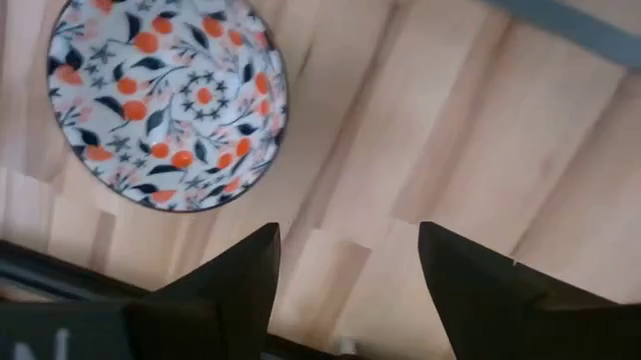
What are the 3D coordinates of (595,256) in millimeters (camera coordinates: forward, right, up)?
(227, 193, -52)

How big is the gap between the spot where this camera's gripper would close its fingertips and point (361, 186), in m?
0.114

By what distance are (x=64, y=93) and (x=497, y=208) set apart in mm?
262

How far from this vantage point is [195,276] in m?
0.068

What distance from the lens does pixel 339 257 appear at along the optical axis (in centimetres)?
23.8

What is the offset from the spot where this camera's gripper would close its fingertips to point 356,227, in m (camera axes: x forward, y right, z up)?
(0.121, 0.013, -0.012)

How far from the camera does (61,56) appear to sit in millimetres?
149

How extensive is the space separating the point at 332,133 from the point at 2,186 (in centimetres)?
24.0

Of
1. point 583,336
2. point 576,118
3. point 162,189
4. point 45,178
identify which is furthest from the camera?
point 45,178

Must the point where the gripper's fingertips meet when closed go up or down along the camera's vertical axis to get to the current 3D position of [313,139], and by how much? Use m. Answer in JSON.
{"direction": "up", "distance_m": 0.048}

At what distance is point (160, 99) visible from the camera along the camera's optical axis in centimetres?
19.5

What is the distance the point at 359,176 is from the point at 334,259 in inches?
2.58

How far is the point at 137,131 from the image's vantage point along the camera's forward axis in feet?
0.622

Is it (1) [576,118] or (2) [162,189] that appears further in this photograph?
(1) [576,118]

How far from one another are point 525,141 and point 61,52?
0.261 m

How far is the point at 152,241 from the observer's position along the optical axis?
239 millimetres

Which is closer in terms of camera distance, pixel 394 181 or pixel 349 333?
pixel 394 181

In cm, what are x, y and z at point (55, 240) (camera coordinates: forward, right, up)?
(24.2, -20.2, -4.3)

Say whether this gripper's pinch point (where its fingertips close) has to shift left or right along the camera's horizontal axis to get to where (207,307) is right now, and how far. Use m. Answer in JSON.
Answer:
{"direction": "left", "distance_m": 0.030}

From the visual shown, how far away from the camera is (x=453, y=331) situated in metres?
0.085

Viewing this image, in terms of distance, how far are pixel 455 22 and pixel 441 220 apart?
127mm

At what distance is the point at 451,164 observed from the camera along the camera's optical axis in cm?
21.4

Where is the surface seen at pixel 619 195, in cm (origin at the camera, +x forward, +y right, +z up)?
(21.4, 19.8, -0.8)

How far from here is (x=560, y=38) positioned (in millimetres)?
189

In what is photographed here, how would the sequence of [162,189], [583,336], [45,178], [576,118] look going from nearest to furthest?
1. [583,336]
2. [162,189]
3. [576,118]
4. [45,178]

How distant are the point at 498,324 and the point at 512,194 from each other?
0.178m

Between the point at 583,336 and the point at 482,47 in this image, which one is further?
the point at 482,47
